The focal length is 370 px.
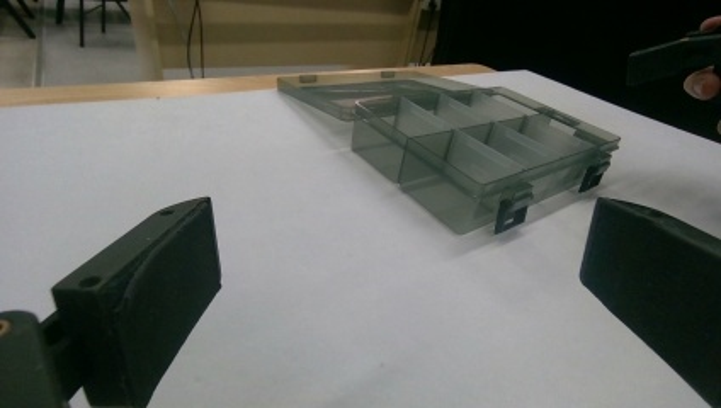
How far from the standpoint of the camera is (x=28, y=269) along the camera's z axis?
169mm

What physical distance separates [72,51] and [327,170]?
9.342 ft

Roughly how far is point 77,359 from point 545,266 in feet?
0.762

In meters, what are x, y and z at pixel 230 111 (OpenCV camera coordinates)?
(-0.118, -0.084, 0.337)

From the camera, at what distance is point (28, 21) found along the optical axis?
8.725ft

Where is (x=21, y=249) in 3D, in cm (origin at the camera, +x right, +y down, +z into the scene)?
(-16.5, 2.2, 17.8)

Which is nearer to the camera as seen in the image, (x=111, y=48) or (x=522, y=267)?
(x=522, y=267)

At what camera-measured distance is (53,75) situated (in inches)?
77.32

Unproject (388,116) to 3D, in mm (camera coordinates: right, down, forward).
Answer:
(25, -72, 308)

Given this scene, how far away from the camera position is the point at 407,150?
0.829ft

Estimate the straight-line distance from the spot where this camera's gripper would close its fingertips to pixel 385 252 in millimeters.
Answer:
105

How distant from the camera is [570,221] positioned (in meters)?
0.270

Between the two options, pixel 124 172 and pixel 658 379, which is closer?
pixel 658 379

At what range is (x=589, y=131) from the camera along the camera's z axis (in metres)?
0.312

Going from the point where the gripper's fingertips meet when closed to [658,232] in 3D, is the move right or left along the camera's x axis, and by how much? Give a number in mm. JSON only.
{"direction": "right", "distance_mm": 48}

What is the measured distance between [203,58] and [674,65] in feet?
4.767

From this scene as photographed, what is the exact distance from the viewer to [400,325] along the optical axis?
17.5 centimetres

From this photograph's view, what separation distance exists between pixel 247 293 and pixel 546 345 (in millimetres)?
147

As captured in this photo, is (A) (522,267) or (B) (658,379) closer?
(B) (658,379)

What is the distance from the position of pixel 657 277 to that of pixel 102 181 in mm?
272

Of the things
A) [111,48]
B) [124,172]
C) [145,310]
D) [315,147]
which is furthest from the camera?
[111,48]

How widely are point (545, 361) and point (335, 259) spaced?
0.113 meters

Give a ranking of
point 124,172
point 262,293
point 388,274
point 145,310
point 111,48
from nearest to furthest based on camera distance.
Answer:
point 145,310 → point 262,293 → point 388,274 → point 124,172 → point 111,48

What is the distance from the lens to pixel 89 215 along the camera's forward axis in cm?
20.4

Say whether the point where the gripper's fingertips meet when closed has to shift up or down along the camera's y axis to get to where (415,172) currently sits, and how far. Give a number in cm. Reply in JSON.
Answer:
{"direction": "up", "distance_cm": 2.8}

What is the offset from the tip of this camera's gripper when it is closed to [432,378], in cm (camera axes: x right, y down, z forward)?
(2.1, 6.8, 4.3)

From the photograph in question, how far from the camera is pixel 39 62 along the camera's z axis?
2.097 metres
